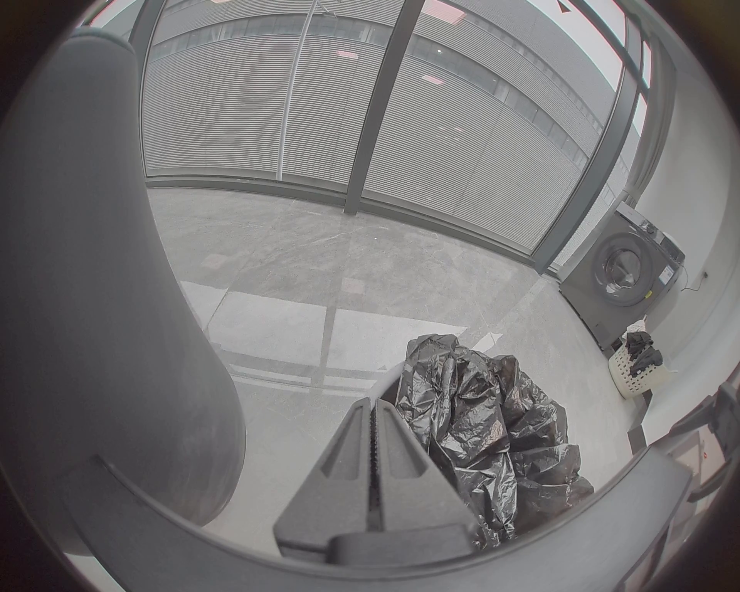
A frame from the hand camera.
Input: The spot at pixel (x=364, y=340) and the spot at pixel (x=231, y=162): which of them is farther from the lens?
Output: The spot at pixel (x=231, y=162).
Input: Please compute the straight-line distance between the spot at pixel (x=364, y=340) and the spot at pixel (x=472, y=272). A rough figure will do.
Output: 66 cm.
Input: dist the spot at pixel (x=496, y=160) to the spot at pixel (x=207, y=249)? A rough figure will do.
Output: 137 cm.
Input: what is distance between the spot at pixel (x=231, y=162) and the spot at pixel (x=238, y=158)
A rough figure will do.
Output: 5 cm.
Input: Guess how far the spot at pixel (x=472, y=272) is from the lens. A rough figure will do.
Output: 85 cm.
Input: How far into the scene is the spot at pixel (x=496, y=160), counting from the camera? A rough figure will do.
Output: 82 cm.
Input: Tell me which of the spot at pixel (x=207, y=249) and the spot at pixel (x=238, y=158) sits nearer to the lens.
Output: The spot at pixel (x=207, y=249).
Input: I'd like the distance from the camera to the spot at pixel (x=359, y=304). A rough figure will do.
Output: 53 cm.
